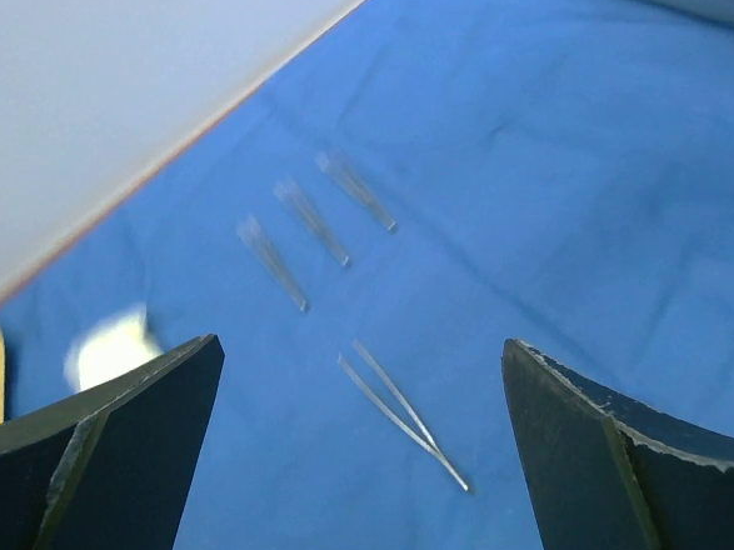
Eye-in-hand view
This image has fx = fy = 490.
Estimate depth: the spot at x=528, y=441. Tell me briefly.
Estimated at 0.122 meters.

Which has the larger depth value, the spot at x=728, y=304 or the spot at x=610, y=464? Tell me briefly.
Probably the spot at x=728, y=304.

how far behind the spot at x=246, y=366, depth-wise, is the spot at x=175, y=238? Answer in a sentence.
That's about 0.093 meters.

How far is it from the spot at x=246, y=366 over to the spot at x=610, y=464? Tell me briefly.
0.348 meters or so.

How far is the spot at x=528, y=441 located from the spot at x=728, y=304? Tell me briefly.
0.262 meters or so.

